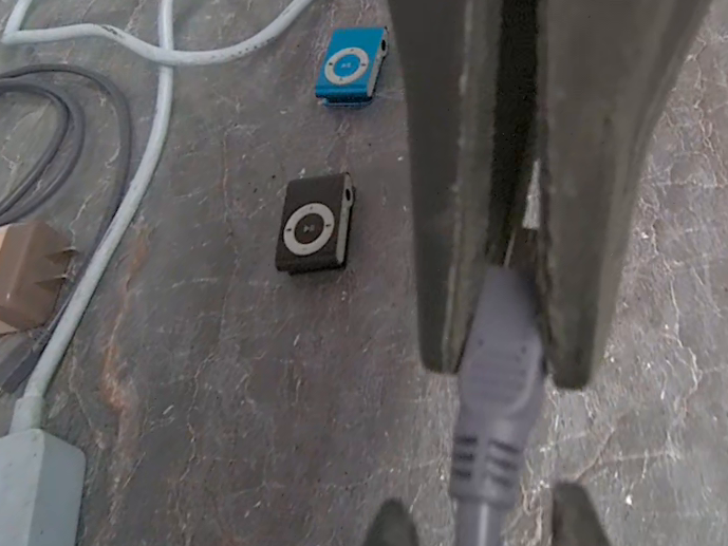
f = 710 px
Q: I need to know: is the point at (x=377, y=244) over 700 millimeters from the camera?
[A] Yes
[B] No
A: B
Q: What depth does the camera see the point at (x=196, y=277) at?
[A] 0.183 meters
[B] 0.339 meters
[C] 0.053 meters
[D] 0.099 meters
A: B
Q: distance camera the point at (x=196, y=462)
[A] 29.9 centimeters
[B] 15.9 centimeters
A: A
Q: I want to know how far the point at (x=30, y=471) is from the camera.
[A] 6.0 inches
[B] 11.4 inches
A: B
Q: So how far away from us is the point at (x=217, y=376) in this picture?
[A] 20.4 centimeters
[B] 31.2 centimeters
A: B
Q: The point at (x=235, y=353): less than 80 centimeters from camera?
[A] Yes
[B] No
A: A
